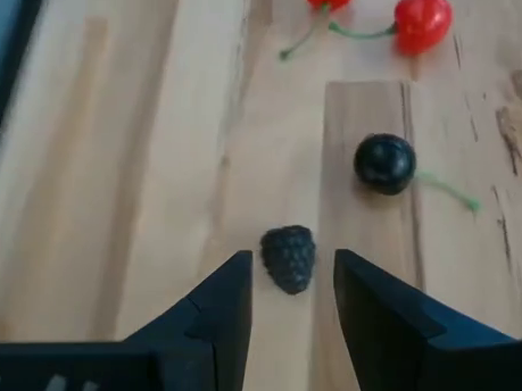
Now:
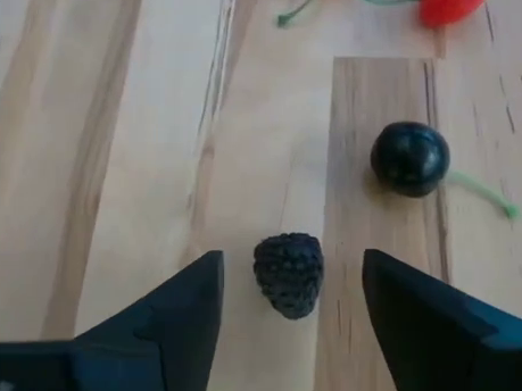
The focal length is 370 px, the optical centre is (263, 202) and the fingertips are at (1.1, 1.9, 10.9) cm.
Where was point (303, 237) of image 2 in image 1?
[298, 229]
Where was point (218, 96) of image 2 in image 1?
[232, 116]
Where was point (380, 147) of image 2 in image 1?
[359, 155]
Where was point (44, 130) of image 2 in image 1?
[95, 147]
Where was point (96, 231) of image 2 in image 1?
[137, 231]
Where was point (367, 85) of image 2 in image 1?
[354, 105]
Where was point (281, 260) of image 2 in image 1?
[281, 248]
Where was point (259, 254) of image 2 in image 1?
[264, 242]
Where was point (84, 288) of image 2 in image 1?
[127, 276]
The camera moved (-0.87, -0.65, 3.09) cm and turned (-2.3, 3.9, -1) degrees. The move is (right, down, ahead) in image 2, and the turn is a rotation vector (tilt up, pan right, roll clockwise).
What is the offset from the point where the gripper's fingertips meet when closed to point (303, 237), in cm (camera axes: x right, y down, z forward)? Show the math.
Match in image 1: (298, 229)
Lens distortion: small
Corrected for the turn = (298, 229) rotated by (2.3, -3.9, 1) degrees = (272, 214)
Parallax in x = 272 - 303 = -31 px
Pixels from centre = 272 - 263 = 9 px
Depth = (focal length * move right - pixels from centre * move ahead) / parallax = (370 * (-0.87) - 9 * 3.09) / (-31) = (-321.9 - 27.81) / (-31) = -349.71 / (-31) = 11.3 cm
Right of the camera = (x - centre x) * depth / focal length = (303 - 263) * 11.3 / 370 = 1.2 cm
Down from the camera = (y - centre y) * depth / focal length = (237 - 202) * 11.3 / 370 = 1.1 cm
From the fingertips = (right, down, depth) - fingertips = (1.2, 1.1, 11.3) - (1.1, 1.9, 10.9) = (0.1, -0.8, 0.4) cm
Between the fingers? maybe
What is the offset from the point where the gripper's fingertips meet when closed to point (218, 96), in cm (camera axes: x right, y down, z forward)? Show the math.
Match in image 1: (232, 116)
Lens distortion: small
Corrected for the turn = (232, 116) rotated by (2.3, -3.9, 1) degrees = (208, 99)
Parallax in x = 208 - 218 = -10 px
Pixels from centre = 208 - 263 = -55 px
Depth = (focal length * move right - pixels from centre * move ahead) / parallax = (370 * (-0.87) - (-55) * 3.09) / (-10) = (-321.9 - (-169.95)) / (-10) = -151.95 / (-10) = 15.2 cm
Right of the camera = (x - centre x) * depth / focal length = (218 - 263) * 15.2 / 370 = -1.8 cm
Down from the camera = (y - centre y) * depth / focal length = (96 - 202) * 15.2 / 370 = -4.4 cm
From the fingertips = (right, down, depth) - fingertips = (-1.8, -4.4, 15.2) - (1.1, 1.9, 10.9) = (-2.9, -6.3, 4.3) cm
Between the fingers? no
